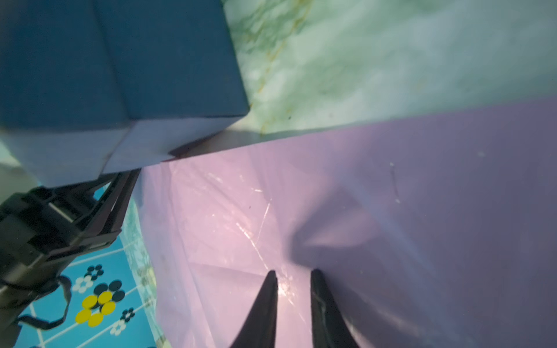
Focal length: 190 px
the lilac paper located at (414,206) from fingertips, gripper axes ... Right: 0.038 metres, up: 0.050 metres, back: 0.012 metres.
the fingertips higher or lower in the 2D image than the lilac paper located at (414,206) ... Lower.
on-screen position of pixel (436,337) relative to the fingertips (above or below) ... Below.
